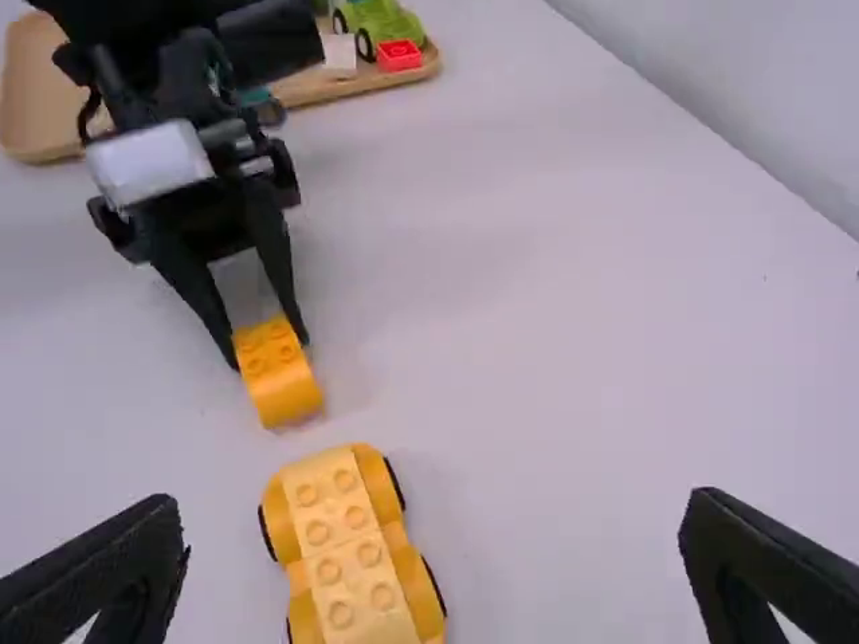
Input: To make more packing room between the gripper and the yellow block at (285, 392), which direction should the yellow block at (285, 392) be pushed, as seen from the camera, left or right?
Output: Left
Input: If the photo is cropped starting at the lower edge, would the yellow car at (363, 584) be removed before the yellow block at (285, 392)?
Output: Yes
